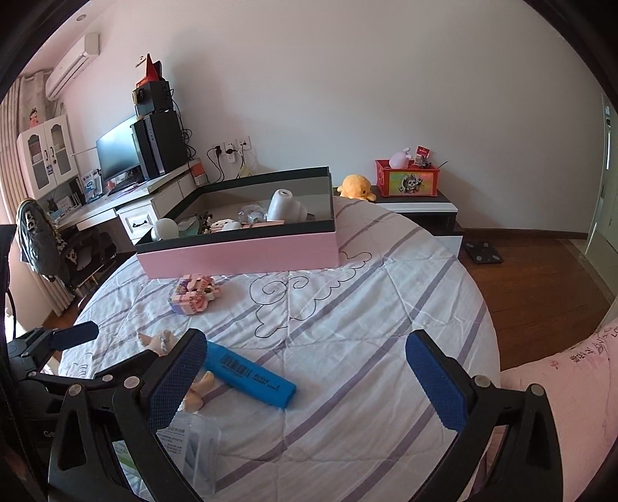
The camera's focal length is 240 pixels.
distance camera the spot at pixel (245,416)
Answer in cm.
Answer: 14 cm
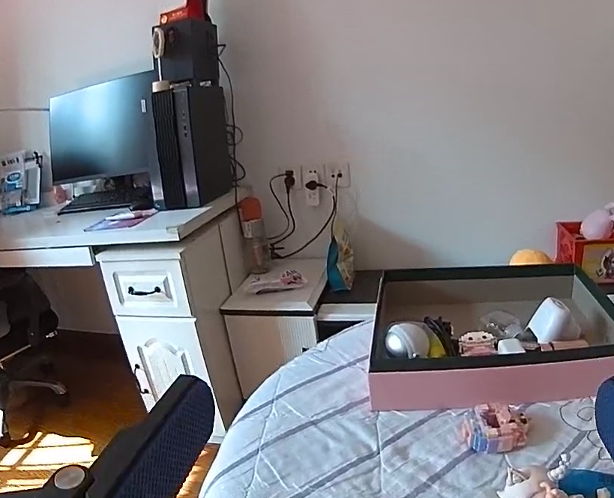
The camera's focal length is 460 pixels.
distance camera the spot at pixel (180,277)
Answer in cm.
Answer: 122 cm
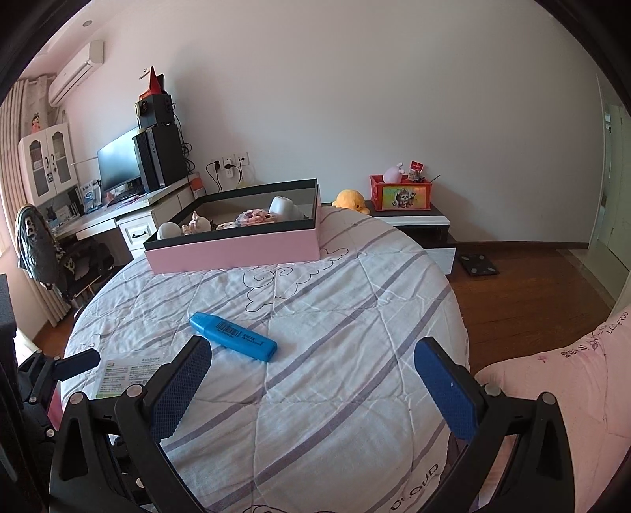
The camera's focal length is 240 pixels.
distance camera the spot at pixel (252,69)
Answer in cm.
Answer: 104 cm
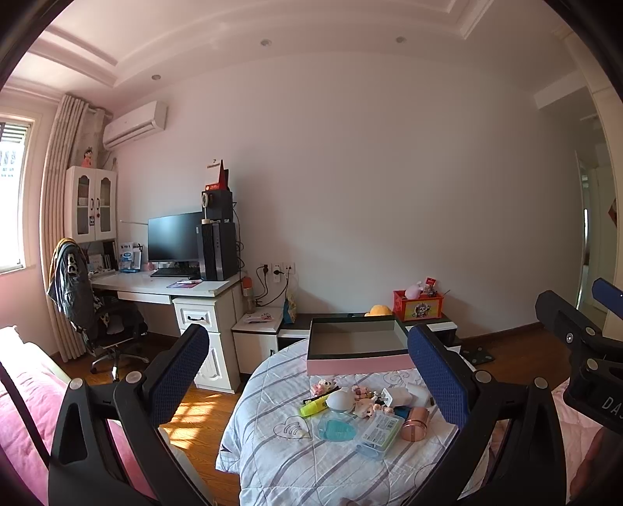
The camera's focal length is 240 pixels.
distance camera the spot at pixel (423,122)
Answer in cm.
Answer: 153 cm
